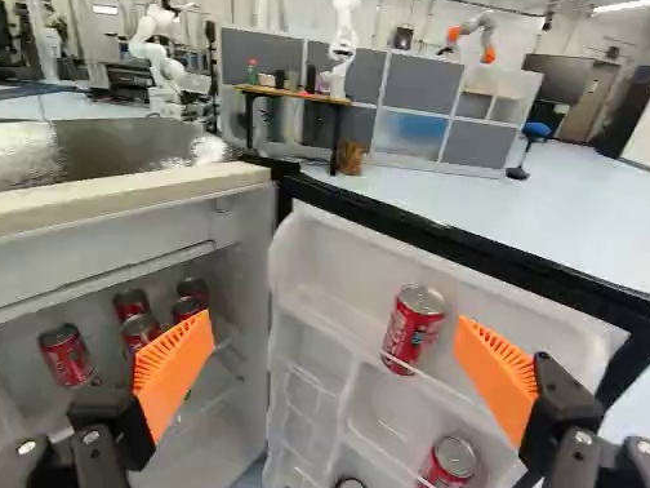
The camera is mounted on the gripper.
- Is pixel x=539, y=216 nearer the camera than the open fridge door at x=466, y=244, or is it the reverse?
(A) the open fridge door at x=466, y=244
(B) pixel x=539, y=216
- A
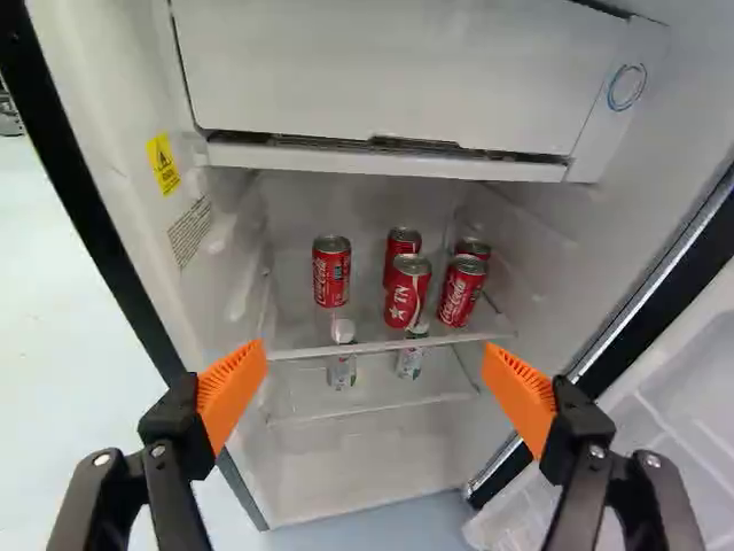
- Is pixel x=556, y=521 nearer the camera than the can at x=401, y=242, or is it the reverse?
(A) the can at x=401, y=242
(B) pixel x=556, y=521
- B
